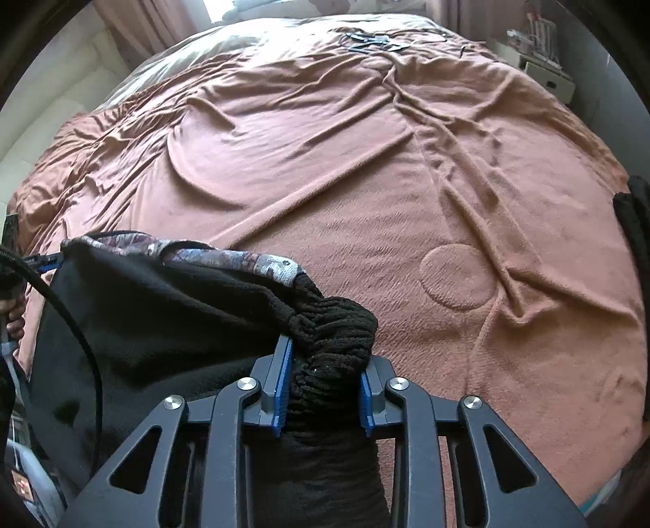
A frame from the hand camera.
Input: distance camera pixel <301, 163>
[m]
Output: It's roughly 0.235 meters from the lens.
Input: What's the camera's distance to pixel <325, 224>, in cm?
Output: About 19.8 centimeters from the camera.
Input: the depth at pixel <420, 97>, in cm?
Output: Roughly 26.9 centimeters.
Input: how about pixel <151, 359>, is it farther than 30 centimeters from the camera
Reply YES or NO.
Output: NO
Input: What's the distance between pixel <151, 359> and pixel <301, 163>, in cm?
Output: About 21.4 centimeters apart.
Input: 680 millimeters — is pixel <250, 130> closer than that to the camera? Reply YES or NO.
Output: YES
